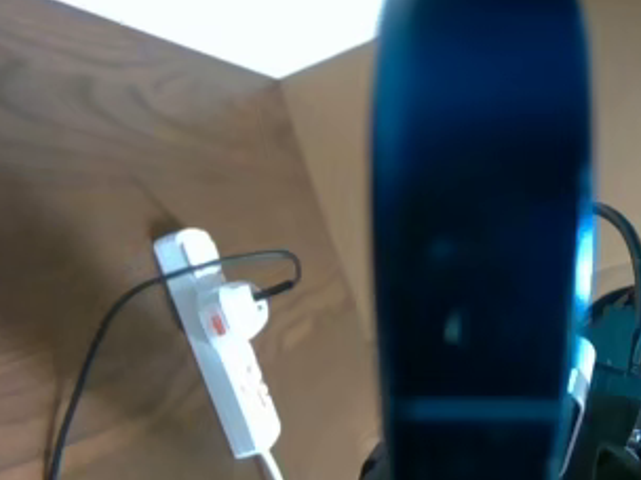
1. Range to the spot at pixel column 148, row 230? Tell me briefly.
I'd say 63.3 cm.
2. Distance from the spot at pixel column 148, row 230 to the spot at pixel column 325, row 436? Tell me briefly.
The distance is about 32.3 cm.
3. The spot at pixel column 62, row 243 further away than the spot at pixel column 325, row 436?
no
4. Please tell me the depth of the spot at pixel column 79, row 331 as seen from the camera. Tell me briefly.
Close to 51.4 cm.
